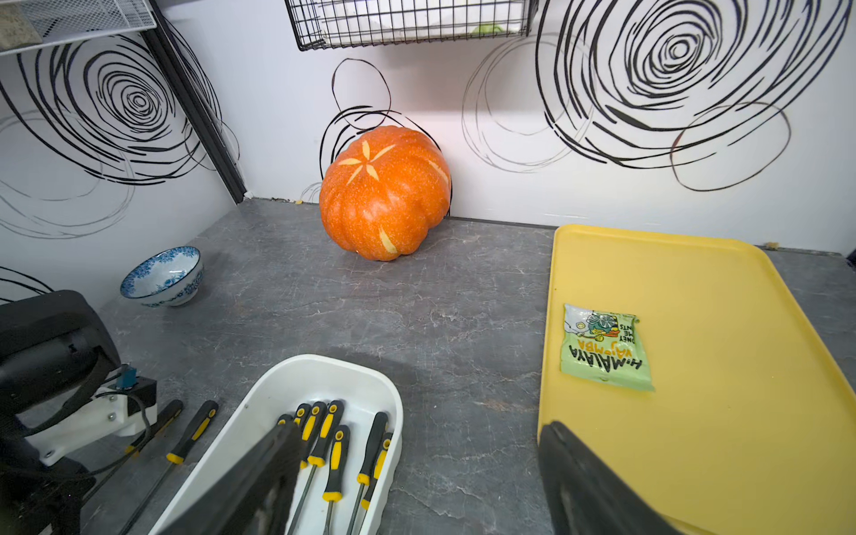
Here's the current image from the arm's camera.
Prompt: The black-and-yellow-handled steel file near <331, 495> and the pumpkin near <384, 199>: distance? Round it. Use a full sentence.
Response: The 3D distance between the black-and-yellow-handled steel file near <331, 495> and the pumpkin near <384, 199> comes to 33 cm.

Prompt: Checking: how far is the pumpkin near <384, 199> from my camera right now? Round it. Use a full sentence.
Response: In this image, the depth of the pumpkin near <384, 199> is roughly 44 cm.

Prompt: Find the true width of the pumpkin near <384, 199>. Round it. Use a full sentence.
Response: The breadth of the pumpkin near <384, 199> is about 21 cm.

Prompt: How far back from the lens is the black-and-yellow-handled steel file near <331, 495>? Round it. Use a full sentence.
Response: The estimated depth of the black-and-yellow-handled steel file near <331, 495> from the camera is 28 cm.

